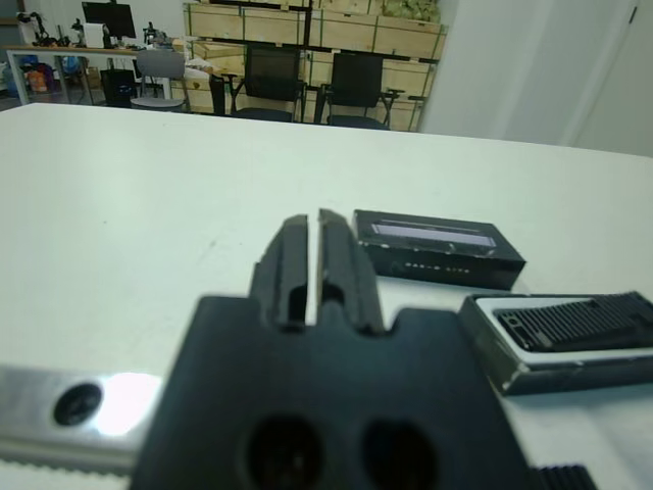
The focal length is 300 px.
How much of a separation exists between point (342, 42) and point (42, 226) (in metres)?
2.866

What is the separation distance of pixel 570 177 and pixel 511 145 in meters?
0.190

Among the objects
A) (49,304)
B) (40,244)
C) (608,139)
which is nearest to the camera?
(49,304)

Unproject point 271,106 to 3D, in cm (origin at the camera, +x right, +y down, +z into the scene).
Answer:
(-31.2, -118.8, 255.7)

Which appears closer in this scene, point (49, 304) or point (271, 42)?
point (49, 304)

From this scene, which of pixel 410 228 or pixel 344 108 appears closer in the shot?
pixel 410 228

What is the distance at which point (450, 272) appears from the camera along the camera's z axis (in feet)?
0.663

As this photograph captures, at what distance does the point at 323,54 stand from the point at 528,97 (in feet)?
5.647

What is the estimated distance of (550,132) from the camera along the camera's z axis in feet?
8.415

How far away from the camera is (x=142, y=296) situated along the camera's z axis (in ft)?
0.576

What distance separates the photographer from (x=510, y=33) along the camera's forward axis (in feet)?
7.486

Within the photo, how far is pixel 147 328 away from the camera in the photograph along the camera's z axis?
15.7cm

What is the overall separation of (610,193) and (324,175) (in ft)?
1.327

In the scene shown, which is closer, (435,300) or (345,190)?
(435,300)

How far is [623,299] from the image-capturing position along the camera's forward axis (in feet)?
0.572

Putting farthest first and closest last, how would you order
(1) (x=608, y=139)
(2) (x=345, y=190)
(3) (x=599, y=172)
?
(1) (x=608, y=139) → (3) (x=599, y=172) → (2) (x=345, y=190)

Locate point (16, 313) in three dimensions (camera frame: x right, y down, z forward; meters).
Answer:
(-0.155, 0.036, 0.157)

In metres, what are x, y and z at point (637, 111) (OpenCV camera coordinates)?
(2.405, -0.987, 2.093)

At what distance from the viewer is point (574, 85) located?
7.805 feet

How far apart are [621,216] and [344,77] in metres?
2.369

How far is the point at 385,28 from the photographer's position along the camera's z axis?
8.021ft

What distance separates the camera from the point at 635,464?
0.114 m

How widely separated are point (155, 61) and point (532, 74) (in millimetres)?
3066
